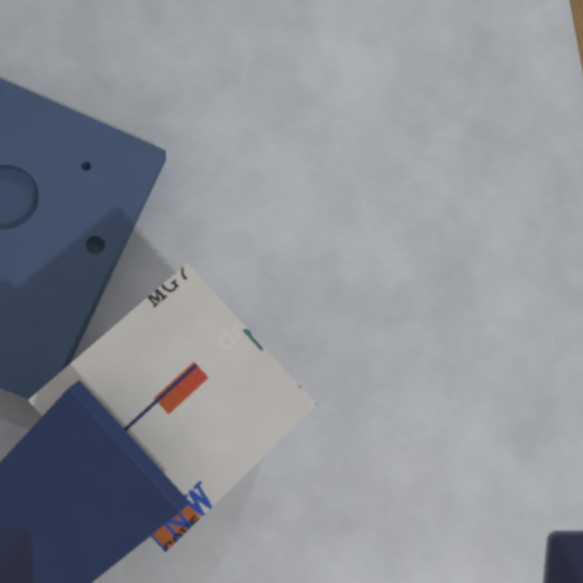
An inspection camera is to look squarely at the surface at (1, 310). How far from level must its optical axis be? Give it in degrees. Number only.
90

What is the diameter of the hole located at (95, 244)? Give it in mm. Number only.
12

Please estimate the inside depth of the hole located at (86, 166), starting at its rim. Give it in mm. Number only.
7

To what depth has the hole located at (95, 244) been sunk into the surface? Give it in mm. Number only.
6

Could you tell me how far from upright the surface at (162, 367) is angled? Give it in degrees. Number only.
90

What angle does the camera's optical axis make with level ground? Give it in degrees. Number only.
78

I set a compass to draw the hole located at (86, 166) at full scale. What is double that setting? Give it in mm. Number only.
6

